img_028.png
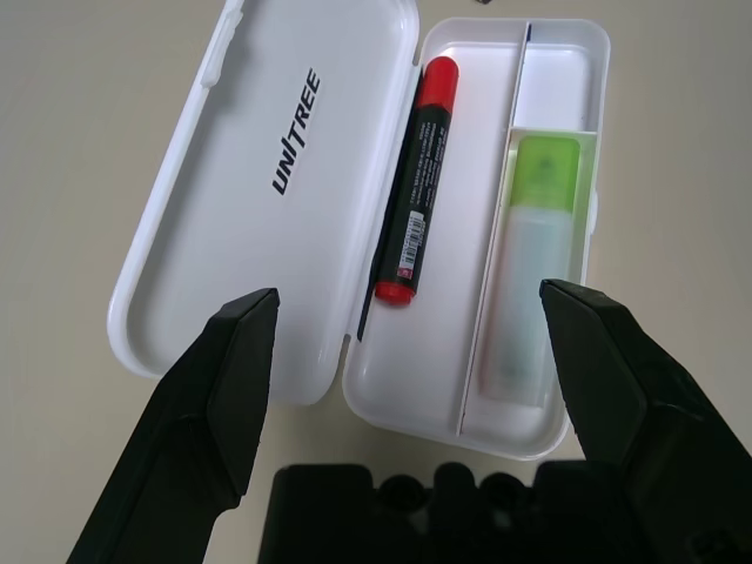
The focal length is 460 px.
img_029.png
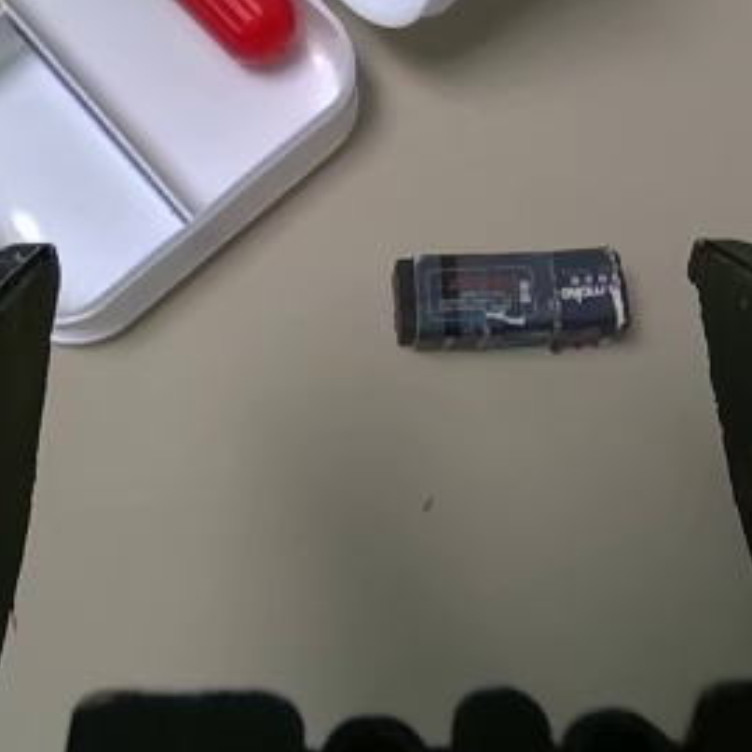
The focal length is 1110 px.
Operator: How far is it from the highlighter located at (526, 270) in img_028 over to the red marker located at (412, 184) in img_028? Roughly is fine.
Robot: Approximately 61 mm.
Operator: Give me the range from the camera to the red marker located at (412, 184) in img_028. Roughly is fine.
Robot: Approximately 201 mm.
